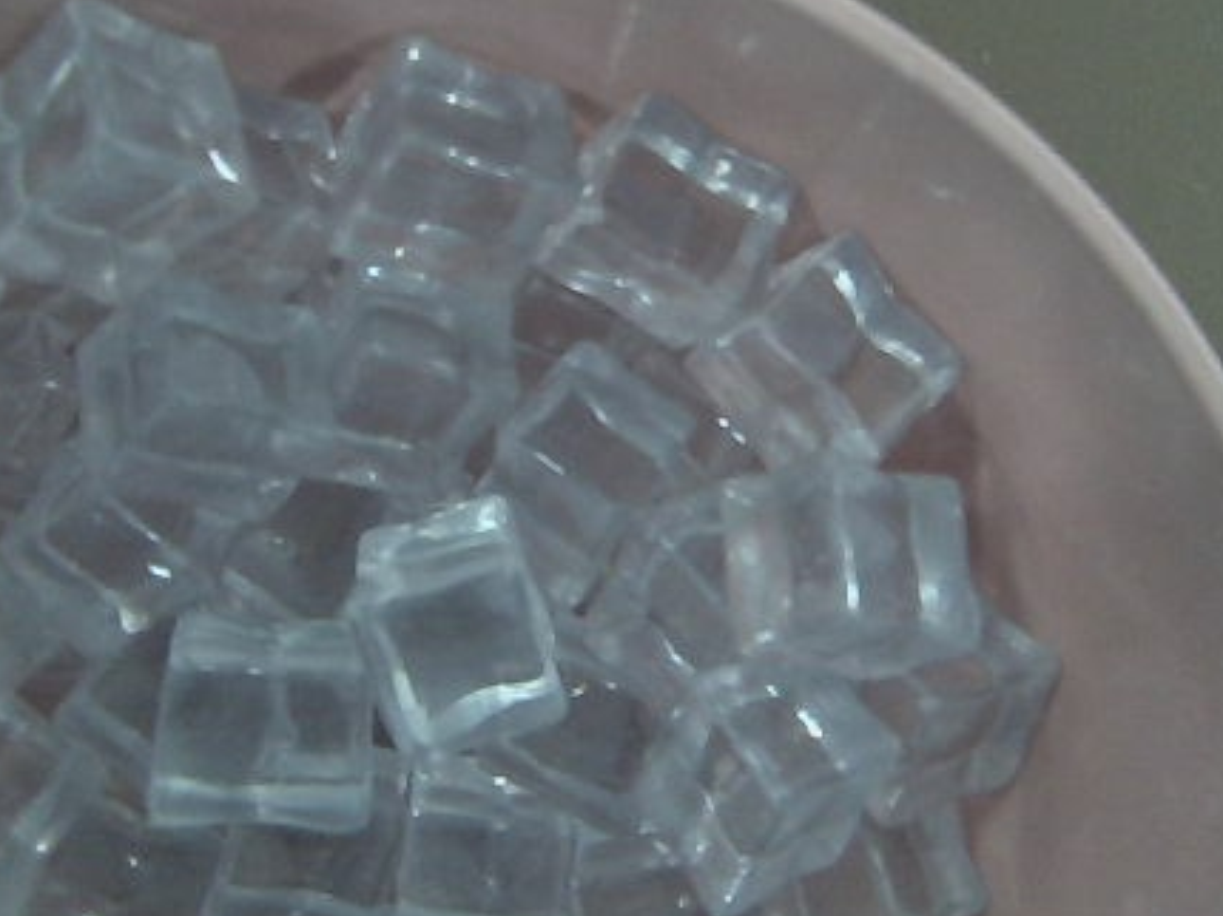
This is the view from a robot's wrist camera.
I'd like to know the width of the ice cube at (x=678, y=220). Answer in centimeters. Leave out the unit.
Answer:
2.7
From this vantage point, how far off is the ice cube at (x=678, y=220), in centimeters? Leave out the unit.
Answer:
17.0
